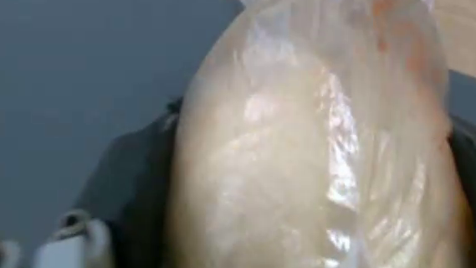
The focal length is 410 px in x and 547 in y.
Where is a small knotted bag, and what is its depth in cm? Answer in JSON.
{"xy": [315, 181], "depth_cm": 8.9}
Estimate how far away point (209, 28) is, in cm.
17.8
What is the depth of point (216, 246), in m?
0.091
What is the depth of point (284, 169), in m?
0.091
